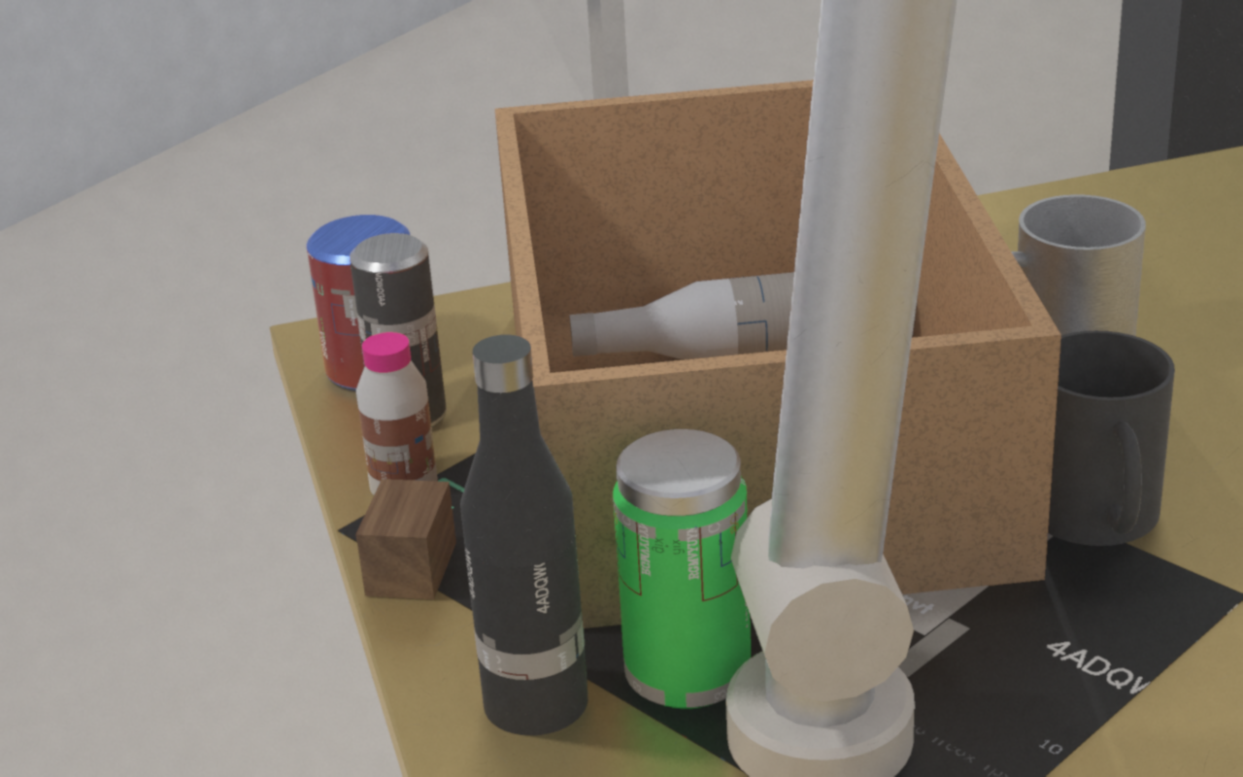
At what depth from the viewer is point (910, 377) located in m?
1.13

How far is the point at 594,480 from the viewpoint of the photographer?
1140 millimetres

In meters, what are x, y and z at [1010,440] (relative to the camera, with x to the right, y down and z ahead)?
(0.225, 0.030, 1.155)

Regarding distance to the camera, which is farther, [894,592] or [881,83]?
[894,592]

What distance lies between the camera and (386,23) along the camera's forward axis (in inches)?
177.52

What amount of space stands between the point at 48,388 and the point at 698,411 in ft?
7.70

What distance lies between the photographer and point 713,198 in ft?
4.88

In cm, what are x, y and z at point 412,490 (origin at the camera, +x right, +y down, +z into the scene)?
(-13.0, 6.4, 124.6)

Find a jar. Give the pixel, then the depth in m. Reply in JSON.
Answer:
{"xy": [681, 566], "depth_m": 1.067}

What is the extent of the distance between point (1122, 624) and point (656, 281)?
1.610 ft

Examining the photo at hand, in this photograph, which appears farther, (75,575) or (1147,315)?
(75,575)

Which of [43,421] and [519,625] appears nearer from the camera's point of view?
[519,625]

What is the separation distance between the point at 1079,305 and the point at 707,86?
9.534 ft

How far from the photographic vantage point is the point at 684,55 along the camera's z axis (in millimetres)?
4360

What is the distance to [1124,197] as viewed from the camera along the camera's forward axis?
1.65 metres

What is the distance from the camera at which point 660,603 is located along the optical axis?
3.550ft

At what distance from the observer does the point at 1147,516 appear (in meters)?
1.24

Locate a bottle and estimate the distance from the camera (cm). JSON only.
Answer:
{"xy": [521, 555], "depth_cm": 105.0}

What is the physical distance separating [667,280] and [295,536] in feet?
4.77
